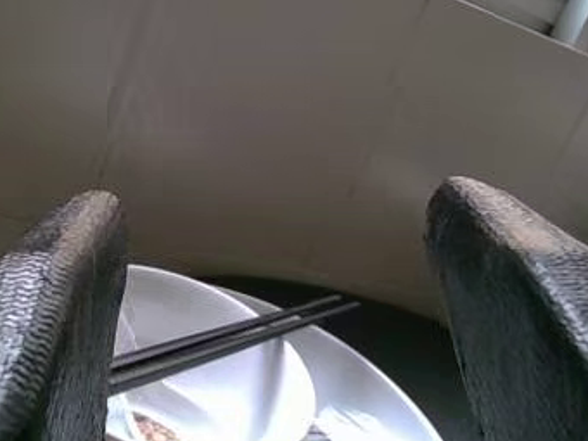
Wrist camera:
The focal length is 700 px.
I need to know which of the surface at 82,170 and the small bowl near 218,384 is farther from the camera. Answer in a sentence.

The surface at 82,170, it's more distant.

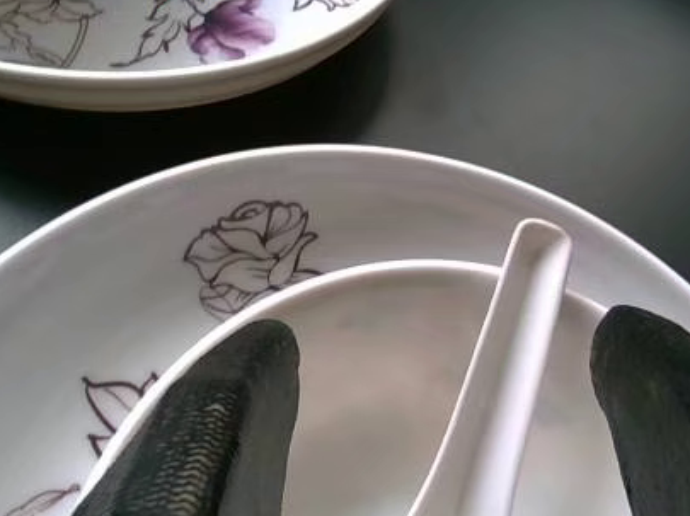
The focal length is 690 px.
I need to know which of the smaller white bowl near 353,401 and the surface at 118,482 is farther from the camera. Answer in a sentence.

The smaller white bowl near 353,401, it's more distant.

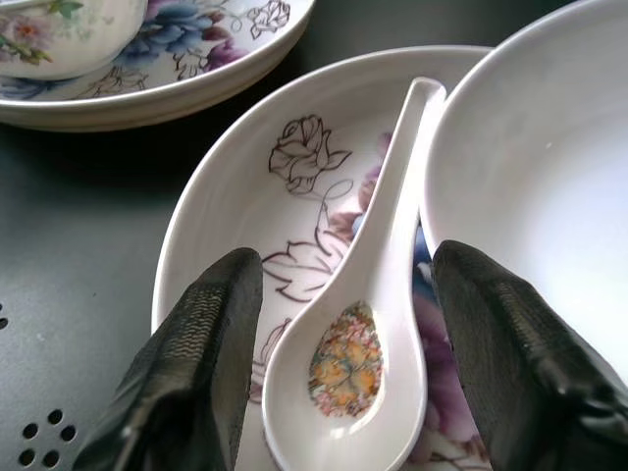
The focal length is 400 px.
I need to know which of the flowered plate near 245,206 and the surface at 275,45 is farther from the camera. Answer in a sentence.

The surface at 275,45, it's more distant.

